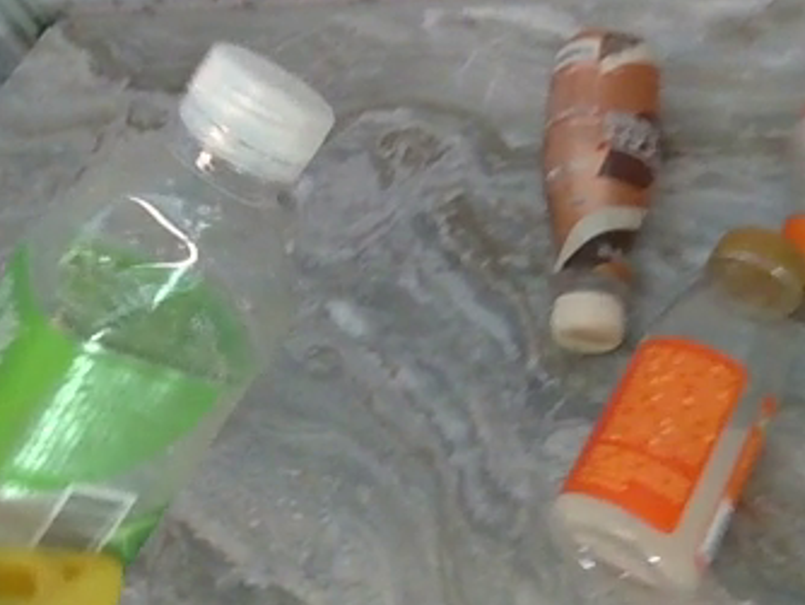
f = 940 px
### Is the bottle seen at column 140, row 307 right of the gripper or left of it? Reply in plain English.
For the bottle seen at column 140, row 307, it's left.

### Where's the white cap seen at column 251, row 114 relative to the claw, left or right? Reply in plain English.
From what I can see, left.

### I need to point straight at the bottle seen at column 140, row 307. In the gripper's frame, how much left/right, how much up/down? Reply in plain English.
Shift 4.6 cm left and 3.7 cm down.

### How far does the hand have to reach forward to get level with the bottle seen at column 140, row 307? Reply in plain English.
Approximately 10.0 cm.

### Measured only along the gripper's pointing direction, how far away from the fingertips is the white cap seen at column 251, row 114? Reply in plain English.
Around 12.5 cm forward.

